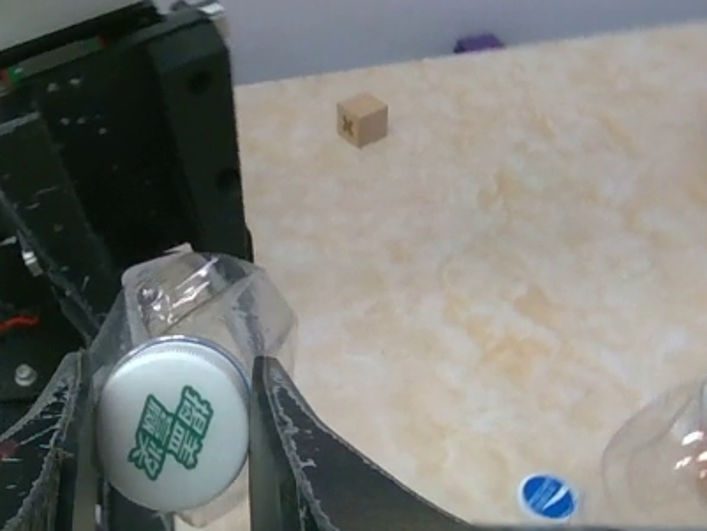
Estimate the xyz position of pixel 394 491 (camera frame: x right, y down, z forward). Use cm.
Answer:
(0.4, 2.6, 8.9)

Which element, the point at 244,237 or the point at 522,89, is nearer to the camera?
the point at 244,237

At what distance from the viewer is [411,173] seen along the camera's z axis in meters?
0.624

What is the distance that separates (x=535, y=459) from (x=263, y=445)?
1.173 feet

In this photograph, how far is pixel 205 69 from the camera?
206 millimetres

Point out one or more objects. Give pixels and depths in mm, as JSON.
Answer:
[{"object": "white cap", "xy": [173, 443], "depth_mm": 132}]

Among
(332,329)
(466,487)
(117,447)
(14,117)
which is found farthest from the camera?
(332,329)

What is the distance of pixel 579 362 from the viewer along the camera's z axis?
1.607 feet

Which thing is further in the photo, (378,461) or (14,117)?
(378,461)

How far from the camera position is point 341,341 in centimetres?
49.5

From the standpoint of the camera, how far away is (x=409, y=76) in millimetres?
731

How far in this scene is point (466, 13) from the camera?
2.633ft

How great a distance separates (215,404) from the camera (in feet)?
0.437

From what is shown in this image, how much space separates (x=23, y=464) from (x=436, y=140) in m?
0.593

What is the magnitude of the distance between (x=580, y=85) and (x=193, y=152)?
57.2 cm

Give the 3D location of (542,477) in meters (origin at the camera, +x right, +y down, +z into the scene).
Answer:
(0.094, 0.108, 0.414)

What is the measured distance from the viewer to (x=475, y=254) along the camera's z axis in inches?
21.92
